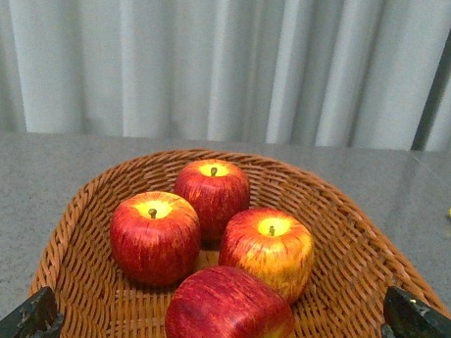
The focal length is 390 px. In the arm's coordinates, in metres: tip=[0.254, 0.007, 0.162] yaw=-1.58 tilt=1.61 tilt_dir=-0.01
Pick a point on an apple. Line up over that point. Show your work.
Apple: pixel (229, 324)
Going straight down, the gripper lands: below the picture
Offset right in the picture ≈ 0.019 m
Offset up in the picture ≈ 0.067 m
Picture right, in the arm's axes = (cos(yaw), sin(yaw)) = (cos(-1.58), sin(-1.58)) = (-0.009, -1.000)
Picture up, in the arm's axes = (-sin(yaw), cos(yaw)) = (1.000, -0.009)
Move = offset right · picture right + offset up · picture up = 0.019 · (-0.009, -1.000) + 0.067 · (1.000, -0.009) = (0.067, -0.020) m
Goal = tip + move = (0.254, 0.007) + (0.067, -0.020) = (0.321, -0.013) m
Length of the move = √(0.067² + (-0.020)²) = 0.070 m
Lined up before moving (within 0.02 m)? 0.070 ≥ 0.02, so no
